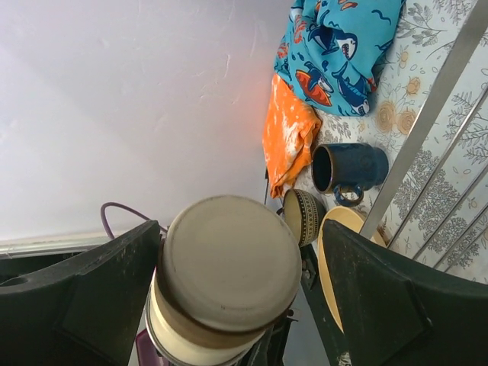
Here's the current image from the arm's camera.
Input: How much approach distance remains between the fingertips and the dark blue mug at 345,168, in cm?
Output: 16.4 cm ahead.
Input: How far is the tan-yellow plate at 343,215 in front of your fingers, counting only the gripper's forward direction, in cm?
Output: Estimated 17.7 cm.
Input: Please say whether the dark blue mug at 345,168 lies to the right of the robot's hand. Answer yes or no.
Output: yes
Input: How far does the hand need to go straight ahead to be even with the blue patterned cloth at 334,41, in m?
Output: Estimated 0.335 m.
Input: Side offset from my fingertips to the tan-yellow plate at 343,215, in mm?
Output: About 151 mm right, I think.
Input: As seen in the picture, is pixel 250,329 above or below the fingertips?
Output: In the picture, pixel 250,329 is below the fingertips.
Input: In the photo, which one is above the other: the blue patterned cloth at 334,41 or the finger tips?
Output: In the photo, the blue patterned cloth at 334,41 is above the finger tips.
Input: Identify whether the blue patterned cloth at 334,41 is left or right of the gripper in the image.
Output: Easy: right.
